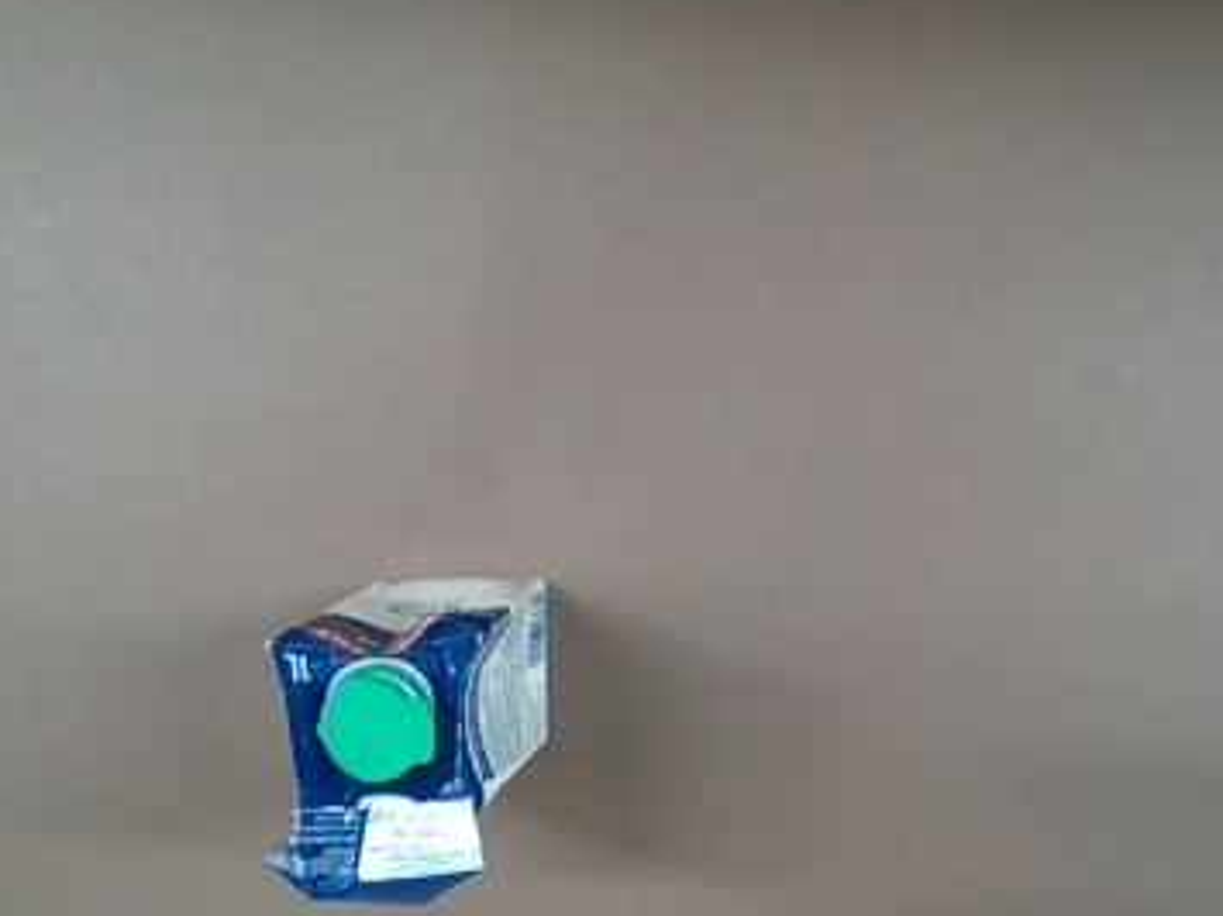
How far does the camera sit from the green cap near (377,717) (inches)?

14.6 inches

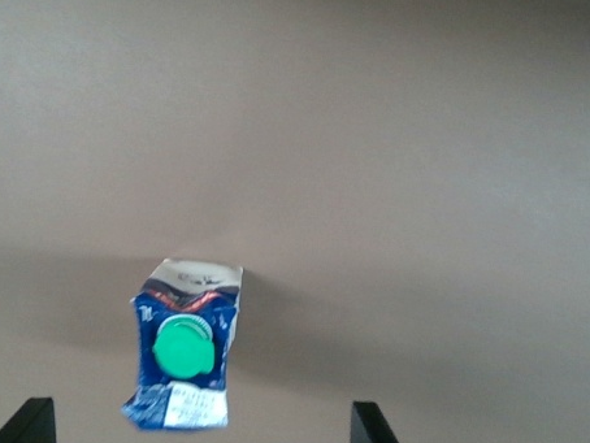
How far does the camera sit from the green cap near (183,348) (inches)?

11.9 inches

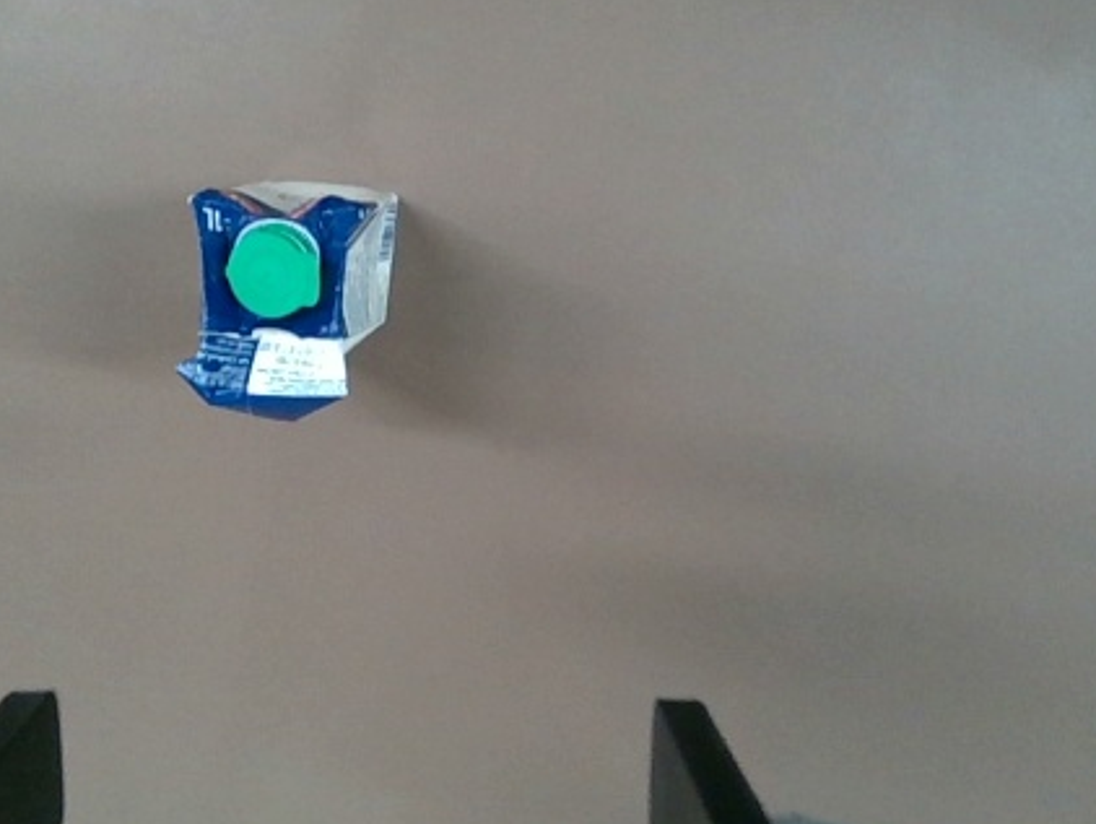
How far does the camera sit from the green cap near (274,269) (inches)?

13.6 inches

